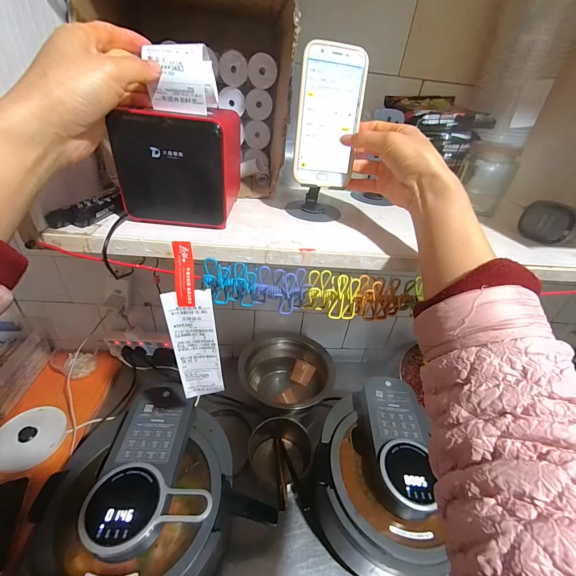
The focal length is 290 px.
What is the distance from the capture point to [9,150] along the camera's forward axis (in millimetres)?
190

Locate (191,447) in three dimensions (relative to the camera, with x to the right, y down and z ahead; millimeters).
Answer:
(-197, 326, 594)

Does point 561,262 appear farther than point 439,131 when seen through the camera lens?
No

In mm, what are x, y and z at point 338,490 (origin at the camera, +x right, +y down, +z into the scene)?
(96, 387, 556)

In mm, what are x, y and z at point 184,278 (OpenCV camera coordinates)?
(-116, -11, 326)

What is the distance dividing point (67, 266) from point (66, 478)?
1.703 ft

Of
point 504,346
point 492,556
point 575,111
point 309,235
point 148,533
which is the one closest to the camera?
point 492,556

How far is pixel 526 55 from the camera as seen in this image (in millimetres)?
482

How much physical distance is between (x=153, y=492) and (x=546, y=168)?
2.917 feet

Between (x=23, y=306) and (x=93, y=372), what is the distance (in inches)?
10.46

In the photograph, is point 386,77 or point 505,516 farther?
point 386,77

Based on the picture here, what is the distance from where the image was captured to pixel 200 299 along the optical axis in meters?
0.336

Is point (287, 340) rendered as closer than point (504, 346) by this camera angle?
No

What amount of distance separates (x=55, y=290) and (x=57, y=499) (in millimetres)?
554

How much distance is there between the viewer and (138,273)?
2.583 ft

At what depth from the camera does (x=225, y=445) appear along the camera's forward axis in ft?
1.993

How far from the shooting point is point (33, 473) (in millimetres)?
655

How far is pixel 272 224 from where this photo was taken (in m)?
0.377

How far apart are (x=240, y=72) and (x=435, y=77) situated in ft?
1.290

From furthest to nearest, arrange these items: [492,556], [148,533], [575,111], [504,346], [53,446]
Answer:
[53,446] > [575,111] > [148,533] > [504,346] > [492,556]

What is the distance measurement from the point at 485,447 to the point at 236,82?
552 millimetres

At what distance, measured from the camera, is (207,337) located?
0.365 metres

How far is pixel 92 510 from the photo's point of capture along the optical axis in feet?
1.440
